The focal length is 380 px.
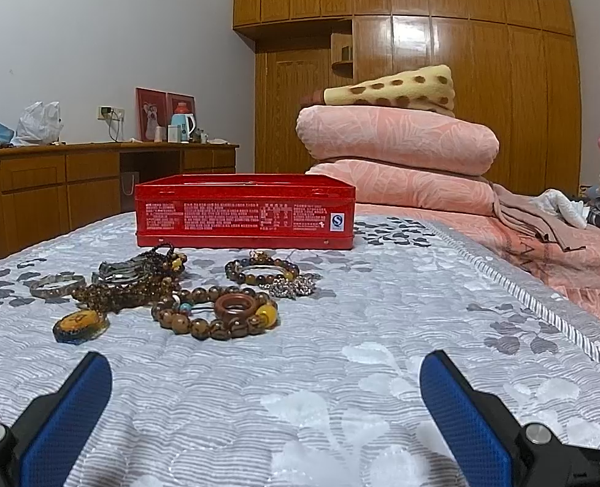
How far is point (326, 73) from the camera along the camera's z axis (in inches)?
152.23

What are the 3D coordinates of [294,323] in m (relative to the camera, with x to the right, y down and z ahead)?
(-0.003, 0.050, 0.231)

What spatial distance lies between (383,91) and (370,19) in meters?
2.682

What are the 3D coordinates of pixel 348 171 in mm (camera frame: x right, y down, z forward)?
(152, -225, 1158)

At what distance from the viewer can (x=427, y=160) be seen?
1087mm

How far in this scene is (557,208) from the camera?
1.035 m

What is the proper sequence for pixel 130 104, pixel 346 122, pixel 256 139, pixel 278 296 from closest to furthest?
pixel 278 296, pixel 346 122, pixel 130 104, pixel 256 139

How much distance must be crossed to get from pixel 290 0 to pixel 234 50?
2.770 feet

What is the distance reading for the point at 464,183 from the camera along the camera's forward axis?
3.529 feet

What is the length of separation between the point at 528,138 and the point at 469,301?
3518mm

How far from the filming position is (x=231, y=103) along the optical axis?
381.7 centimetres

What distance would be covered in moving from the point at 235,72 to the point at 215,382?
418.8cm

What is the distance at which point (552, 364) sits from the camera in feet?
0.553

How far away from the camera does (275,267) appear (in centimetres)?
34.2

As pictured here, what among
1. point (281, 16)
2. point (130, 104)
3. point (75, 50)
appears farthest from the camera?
point (281, 16)

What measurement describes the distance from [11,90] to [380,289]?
224.5 cm

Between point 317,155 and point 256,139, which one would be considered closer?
point 317,155

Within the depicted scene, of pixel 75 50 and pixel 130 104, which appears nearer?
pixel 75 50

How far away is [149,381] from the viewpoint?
0.508 feet

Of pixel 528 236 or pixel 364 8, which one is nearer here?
pixel 528 236

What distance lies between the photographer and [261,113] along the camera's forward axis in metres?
4.255

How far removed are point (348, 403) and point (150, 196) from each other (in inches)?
12.64

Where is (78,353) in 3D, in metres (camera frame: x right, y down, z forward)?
(-0.116, 0.058, 0.168)
